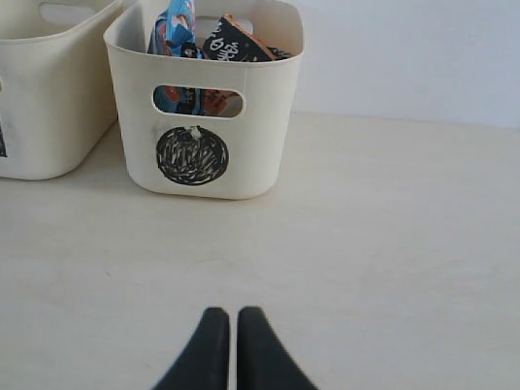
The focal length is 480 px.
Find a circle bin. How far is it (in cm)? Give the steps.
Location: (243, 143)
Edge pixels: (116, 99), (292, 99)
Apparent size = 292 − 116 = 176 px
True size ≈ 15.6 cm
Distance = focal length × true size ÷ apparent size = 480 × 15.6 ÷ 176 = 42.5 cm
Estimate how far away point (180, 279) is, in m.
0.383
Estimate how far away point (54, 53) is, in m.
0.417
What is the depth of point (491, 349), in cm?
34.4
